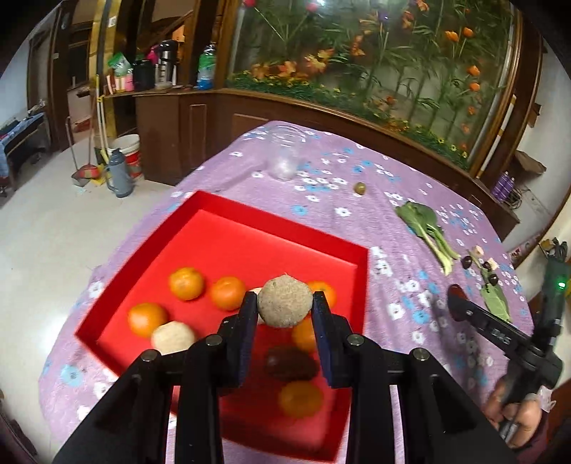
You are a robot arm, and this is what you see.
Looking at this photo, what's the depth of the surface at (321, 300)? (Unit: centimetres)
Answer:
approx. 11 centimetres
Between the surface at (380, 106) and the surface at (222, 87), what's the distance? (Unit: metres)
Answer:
approx. 0.98 metres
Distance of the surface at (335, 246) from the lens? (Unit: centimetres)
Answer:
approx. 26 centimetres
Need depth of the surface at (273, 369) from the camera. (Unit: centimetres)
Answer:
approx. 15 centimetres
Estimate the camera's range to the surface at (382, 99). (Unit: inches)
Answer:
approx. 40 inches
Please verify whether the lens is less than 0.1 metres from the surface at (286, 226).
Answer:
no
